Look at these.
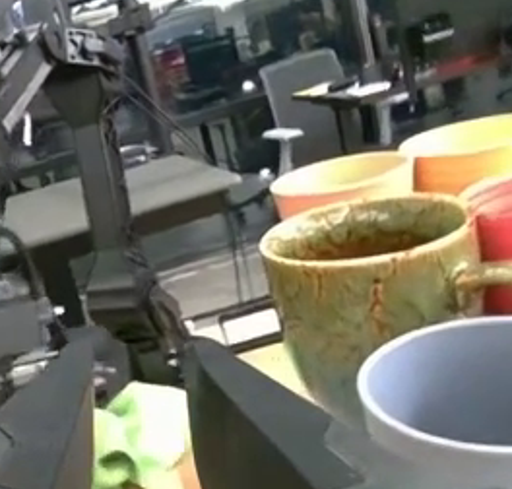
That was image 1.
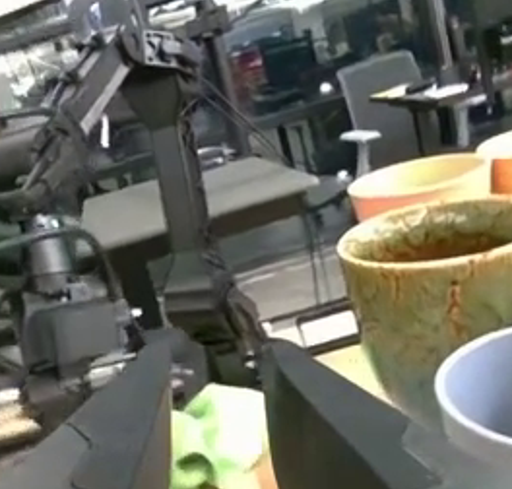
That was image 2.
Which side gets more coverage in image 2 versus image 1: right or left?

left

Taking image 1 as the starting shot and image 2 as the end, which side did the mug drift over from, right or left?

left

